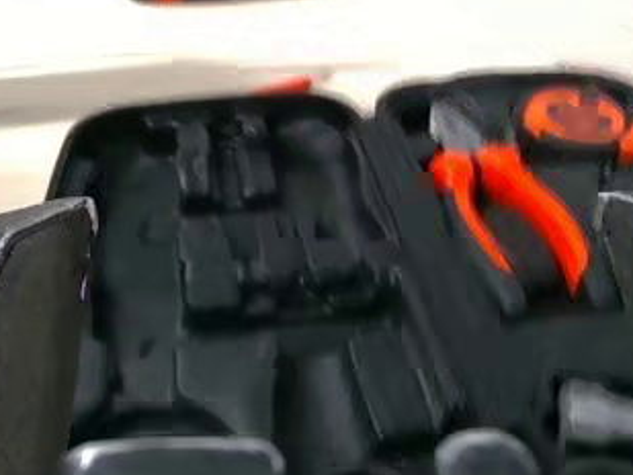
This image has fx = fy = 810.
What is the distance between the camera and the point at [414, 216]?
32.2 centimeters.
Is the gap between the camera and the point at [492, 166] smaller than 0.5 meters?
Yes.
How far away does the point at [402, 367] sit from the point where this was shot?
27.2 centimeters.
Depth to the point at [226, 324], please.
29.4 centimeters.
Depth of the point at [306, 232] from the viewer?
32.5 centimeters.
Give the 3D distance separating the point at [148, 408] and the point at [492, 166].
18.0 centimeters.
